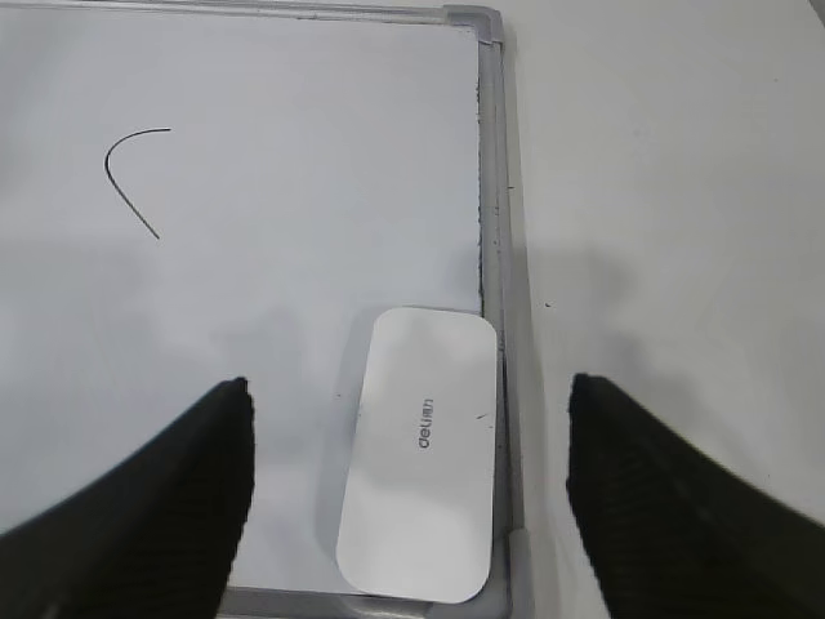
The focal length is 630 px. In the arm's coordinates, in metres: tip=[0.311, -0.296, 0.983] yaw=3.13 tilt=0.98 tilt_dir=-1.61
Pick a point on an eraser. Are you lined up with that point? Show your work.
Eraser: pixel (419, 451)
Spot straight below the gripper: (389, 558)
Offset right in the picture ≈ 0.013 m
Offset up in the picture ≈ 0.044 m
Picture right, in the arm's axes = (cos(yaw), sin(yaw)) = (cos(3.13), sin(3.13)) = (-1.000, 0.012)
Picture up, in the arm's axes = (-sin(yaw), cos(yaw)) = (-0.012, -1.000)
Move = offset right × picture right + offset up × picture up = 0.013 × (-1.000, 0.012) + 0.044 × (-0.012, -1.000) = (-0.014, -0.044) m
Goal = tip + move = (0.311, -0.296) + (-0.014, -0.044) = (0.297, -0.340) m
Distance to move = √((-0.014)² + (-0.044)²) = 0.046 m
Lined up (within 0.02 m)? 0.046 ≥ 0.02, so no
